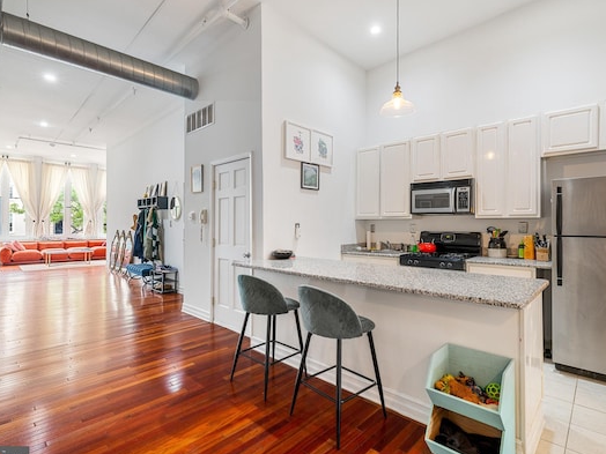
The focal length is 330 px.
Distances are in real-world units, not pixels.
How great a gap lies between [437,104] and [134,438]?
181 inches

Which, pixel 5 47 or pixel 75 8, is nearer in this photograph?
pixel 75 8

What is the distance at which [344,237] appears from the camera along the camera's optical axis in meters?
4.56

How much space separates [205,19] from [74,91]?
3.51 m

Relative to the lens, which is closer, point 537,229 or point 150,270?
point 537,229

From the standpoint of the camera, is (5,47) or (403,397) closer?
(403,397)

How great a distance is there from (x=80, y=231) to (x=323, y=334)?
12.9 metres

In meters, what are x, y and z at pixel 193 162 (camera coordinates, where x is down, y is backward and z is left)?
(-0.91, -4.65, 1.51)

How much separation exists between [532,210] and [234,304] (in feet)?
11.3

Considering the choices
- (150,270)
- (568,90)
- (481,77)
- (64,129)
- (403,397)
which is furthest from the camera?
(64,129)

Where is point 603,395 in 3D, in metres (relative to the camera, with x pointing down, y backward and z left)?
(1.27, -2.36, -2.27)

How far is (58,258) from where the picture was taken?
33.7ft

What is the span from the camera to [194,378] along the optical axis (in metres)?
2.78

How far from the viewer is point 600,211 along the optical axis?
8.44 ft

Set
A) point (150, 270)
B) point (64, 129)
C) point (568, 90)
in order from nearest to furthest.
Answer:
point (568, 90)
point (150, 270)
point (64, 129)

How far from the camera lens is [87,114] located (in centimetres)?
705

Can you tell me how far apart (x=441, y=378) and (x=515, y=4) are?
4.05 m

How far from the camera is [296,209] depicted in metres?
3.89

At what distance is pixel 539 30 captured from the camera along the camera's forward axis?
343 cm

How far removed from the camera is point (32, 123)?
7.59m

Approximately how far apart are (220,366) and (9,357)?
206cm

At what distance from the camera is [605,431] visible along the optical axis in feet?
6.37

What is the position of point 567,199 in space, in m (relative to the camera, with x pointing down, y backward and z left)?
(-0.24, -2.75, -2.32)
